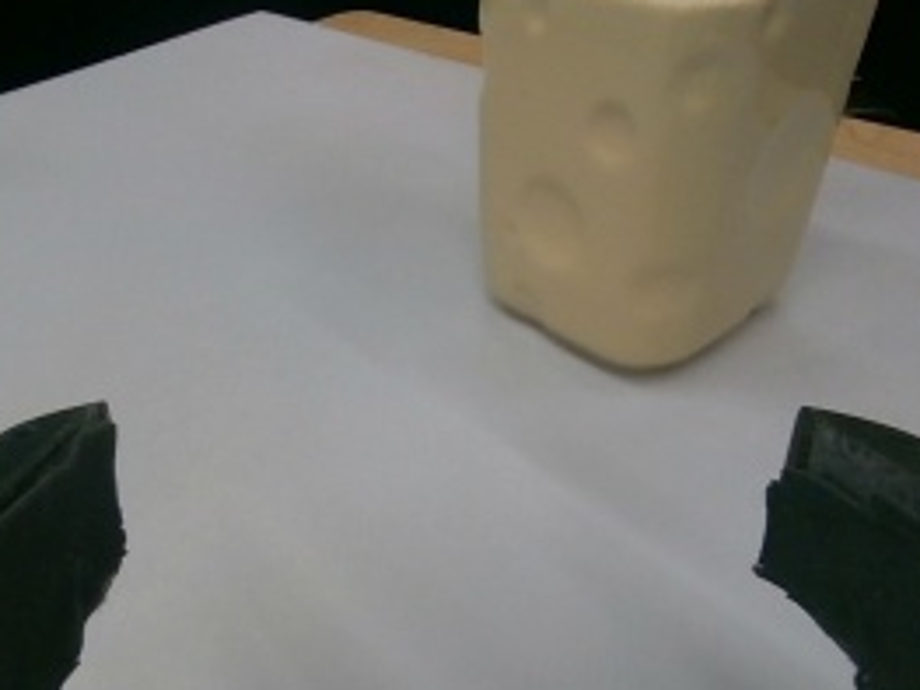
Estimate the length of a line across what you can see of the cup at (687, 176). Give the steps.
Real size ≈ 9.7 cm
Opposite edges: (480, 176), (820, 176)
Size in pixels = 820 - 480 = 340 px
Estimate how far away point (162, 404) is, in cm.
25.3
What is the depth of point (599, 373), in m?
0.24
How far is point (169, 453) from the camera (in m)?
0.24
